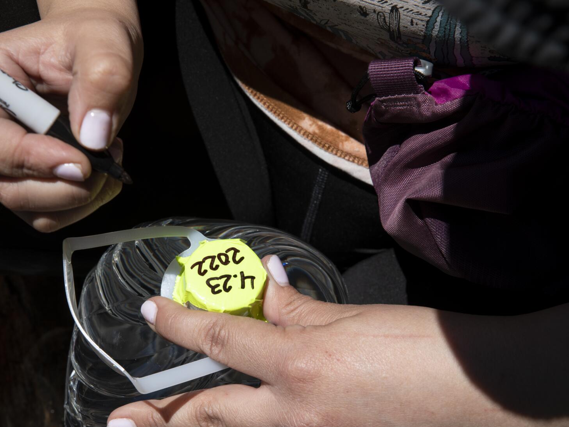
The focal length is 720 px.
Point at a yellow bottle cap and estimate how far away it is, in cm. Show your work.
Position in the image: (222, 279)
Opposite edges: (182, 270), (263, 287)
Apparent size = √((263 − 182)² + (287 − 270)²) = 83 px
True size ≈ 3.8 cm
Distance = focal length × true size / apparent size = 720 × 3.8 / 83 = 33.0 cm
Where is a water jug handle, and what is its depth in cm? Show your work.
Position in the image: (164, 287)
Opposite edges: (108, 233), (172, 384)
Apparent size = √((172 − 108)² + (384 − 233)²) = 164 px
True size ≈ 7.6 cm
Distance = focal length × true size / apparent size = 720 × 7.6 / 164 = 33.4 cm
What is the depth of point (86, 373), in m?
0.41
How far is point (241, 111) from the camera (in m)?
0.41
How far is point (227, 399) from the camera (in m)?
0.32
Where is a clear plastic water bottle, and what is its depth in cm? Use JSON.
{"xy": [145, 352], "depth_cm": 39.4}
